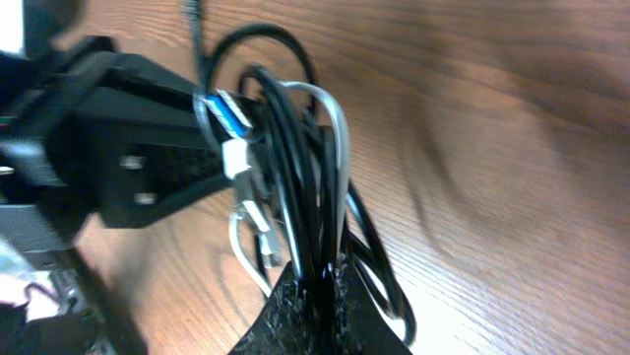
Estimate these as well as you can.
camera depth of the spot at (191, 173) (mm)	142
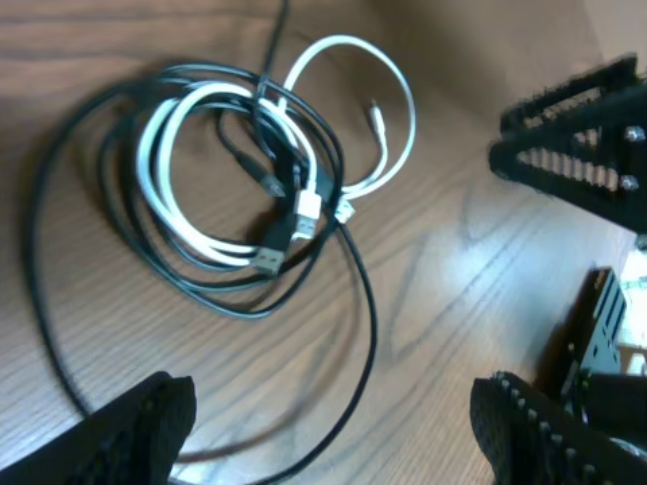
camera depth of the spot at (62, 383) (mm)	183
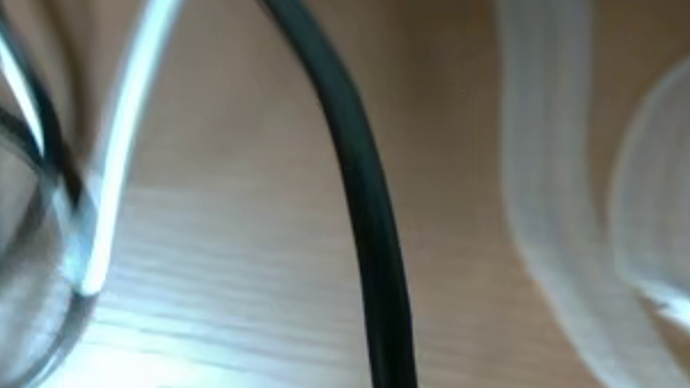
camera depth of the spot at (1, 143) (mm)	193
